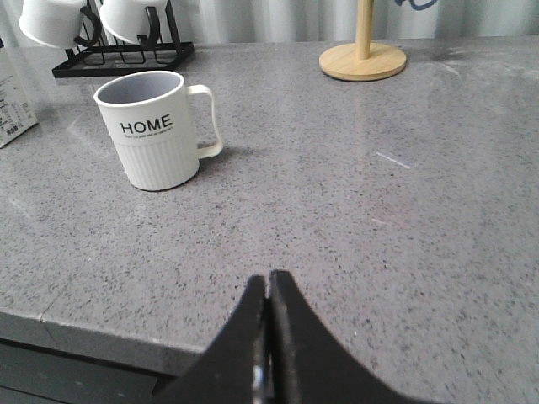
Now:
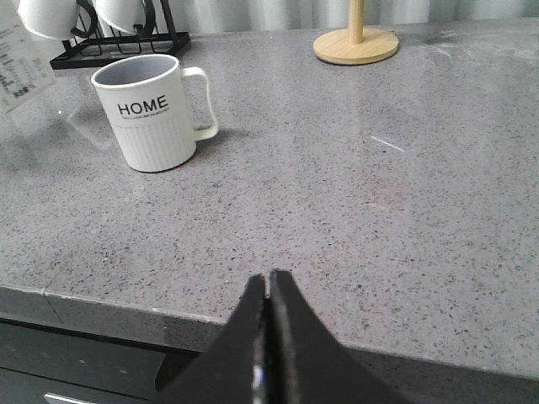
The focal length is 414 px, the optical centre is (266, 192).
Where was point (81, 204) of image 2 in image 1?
[81, 224]
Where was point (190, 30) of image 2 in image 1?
[195, 40]
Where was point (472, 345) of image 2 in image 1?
[484, 388]
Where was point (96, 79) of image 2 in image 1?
[98, 97]
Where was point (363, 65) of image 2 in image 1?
[369, 81]
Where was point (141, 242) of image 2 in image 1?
[141, 267]
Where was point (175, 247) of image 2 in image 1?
[177, 273]
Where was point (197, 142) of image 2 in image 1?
[201, 160]
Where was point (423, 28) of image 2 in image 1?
[430, 44]
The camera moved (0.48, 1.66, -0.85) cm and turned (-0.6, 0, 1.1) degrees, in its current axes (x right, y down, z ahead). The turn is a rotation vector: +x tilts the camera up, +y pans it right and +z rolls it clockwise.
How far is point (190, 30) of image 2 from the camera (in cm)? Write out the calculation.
In image 1: (195, 40)
Lens distortion: small
Without the rotation = (195, 40) rotated by (0.6, 0, -1.1) degrees = (192, 36)
Disparity in y = 36 - 30 = 6 px, too small to triangulate
Depth by eye ≈ 83.9 cm
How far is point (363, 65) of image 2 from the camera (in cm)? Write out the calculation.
In image 1: (369, 81)
Lens distortion: small
Without the rotation = (369, 81) rotated by (0.6, 0, -1.1) degrees = (367, 74)
Disparity in y = 74 - 65 = 9 px, too small to triangulate
Depth by eye ≈ 59.6 cm
